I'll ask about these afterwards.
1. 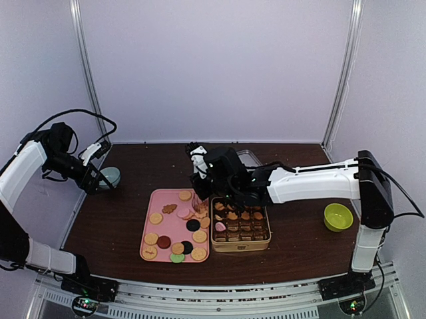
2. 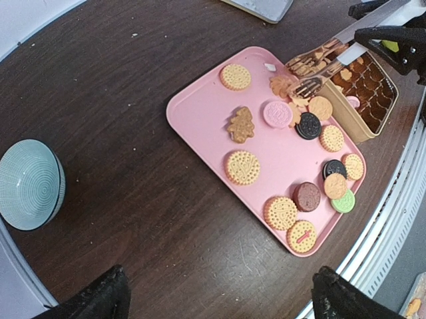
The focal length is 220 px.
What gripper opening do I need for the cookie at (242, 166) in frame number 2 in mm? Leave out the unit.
49
